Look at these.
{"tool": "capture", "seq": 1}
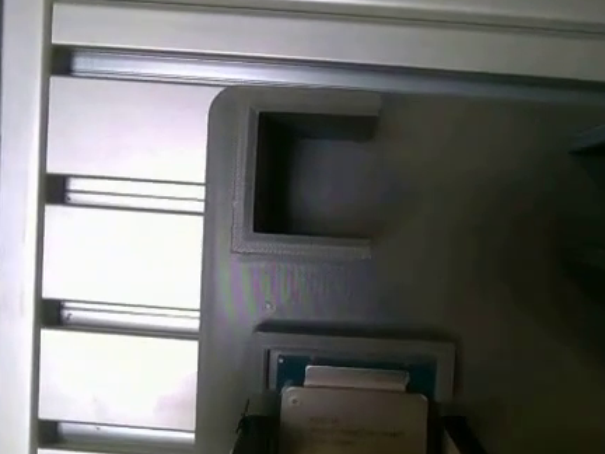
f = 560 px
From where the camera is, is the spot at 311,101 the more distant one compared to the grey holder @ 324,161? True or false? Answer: false
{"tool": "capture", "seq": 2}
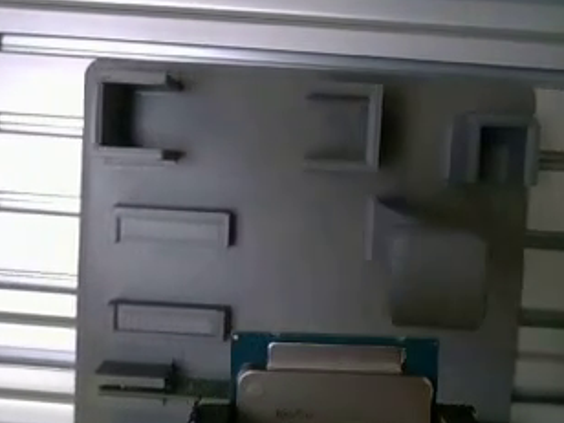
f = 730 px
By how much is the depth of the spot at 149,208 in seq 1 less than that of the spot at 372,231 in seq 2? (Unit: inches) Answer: 7.0 in
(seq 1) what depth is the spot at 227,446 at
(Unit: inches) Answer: about 6.5 in
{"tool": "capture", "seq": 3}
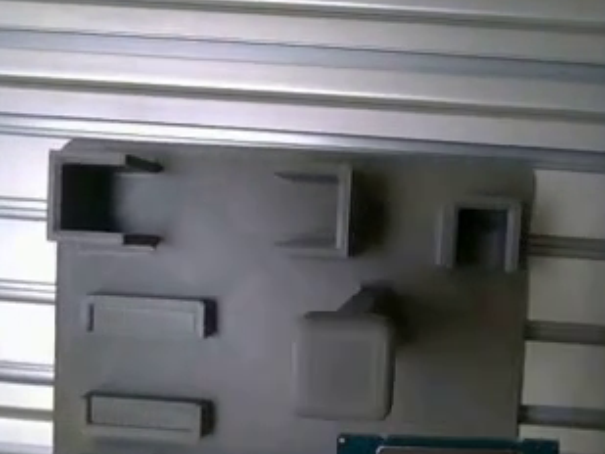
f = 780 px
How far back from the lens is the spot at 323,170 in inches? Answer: about 12.6 in
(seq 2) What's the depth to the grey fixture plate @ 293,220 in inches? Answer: about 14.0 in
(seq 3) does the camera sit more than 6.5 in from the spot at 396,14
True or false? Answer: true
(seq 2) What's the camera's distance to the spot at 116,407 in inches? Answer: about 14.2 in
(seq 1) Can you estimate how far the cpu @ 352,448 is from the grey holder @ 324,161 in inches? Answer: about 3.3 in
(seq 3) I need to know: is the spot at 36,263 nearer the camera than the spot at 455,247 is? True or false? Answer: false
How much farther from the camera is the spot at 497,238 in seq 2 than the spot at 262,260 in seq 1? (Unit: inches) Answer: 7.4 in
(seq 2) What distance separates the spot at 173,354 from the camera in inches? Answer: about 14.2 in
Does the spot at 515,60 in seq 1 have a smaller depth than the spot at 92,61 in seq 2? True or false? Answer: true
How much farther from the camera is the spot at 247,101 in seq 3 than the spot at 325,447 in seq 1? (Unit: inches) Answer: 8.6 in
